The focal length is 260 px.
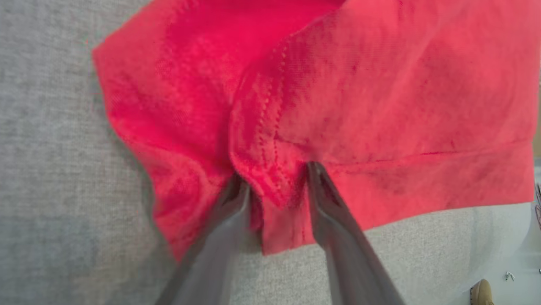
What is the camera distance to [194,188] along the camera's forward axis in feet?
0.300

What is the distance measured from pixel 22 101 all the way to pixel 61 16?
31mm

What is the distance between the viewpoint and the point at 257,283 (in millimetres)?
111

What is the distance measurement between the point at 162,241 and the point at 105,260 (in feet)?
0.059

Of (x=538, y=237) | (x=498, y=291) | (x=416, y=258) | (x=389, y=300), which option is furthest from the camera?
(x=538, y=237)

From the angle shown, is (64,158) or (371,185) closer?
(64,158)

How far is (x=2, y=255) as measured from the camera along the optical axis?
2.62 inches

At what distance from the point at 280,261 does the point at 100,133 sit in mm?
90

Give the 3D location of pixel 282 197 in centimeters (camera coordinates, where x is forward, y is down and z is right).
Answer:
(10.3, 1.8, 0.5)

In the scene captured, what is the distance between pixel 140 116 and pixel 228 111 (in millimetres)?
31

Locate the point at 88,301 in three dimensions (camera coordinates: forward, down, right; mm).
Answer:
(77, 46, -57)

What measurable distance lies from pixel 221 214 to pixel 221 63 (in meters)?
0.053

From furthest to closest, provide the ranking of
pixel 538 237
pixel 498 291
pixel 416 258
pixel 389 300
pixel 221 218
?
pixel 538 237
pixel 498 291
pixel 416 258
pixel 221 218
pixel 389 300

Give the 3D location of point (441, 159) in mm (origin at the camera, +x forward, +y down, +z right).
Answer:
(135, 4, 92)

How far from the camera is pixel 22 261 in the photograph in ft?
0.226

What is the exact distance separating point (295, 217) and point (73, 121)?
8.8 cm

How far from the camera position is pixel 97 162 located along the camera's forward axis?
0.082 m

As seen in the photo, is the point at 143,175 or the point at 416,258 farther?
the point at 416,258

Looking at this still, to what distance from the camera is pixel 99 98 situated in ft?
0.277

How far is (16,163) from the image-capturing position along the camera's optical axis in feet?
0.231

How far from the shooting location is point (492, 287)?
1.212 metres

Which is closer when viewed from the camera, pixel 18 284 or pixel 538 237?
pixel 18 284

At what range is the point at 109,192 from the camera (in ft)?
0.272
